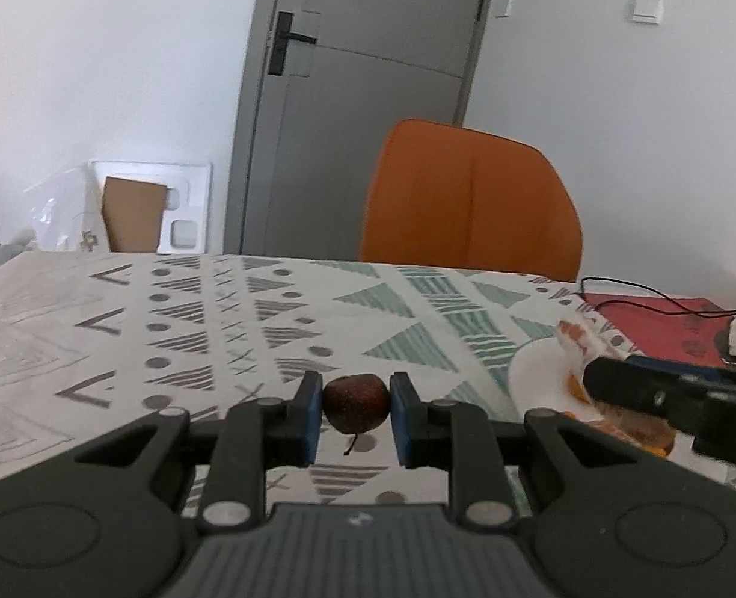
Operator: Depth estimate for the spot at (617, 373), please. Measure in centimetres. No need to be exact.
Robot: Around 15 cm.
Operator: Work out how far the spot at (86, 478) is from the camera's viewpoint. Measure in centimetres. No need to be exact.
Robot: Around 6 cm.
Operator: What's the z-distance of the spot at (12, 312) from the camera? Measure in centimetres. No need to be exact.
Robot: Around 30 cm.
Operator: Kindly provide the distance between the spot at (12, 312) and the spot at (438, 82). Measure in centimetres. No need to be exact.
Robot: Around 167 cm.
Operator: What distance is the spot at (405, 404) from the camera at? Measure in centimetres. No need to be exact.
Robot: Around 11 cm.
